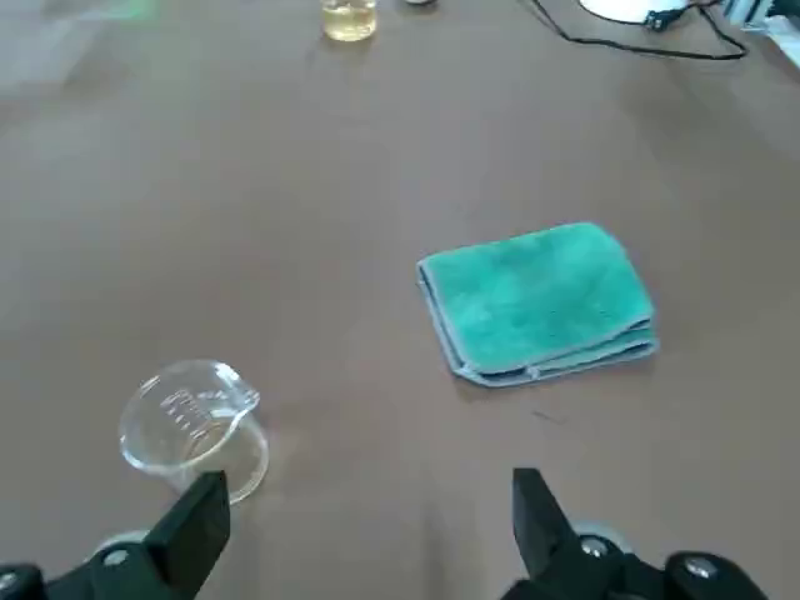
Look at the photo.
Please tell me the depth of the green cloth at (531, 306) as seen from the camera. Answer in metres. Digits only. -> 0.34
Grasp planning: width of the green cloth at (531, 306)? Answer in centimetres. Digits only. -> 15
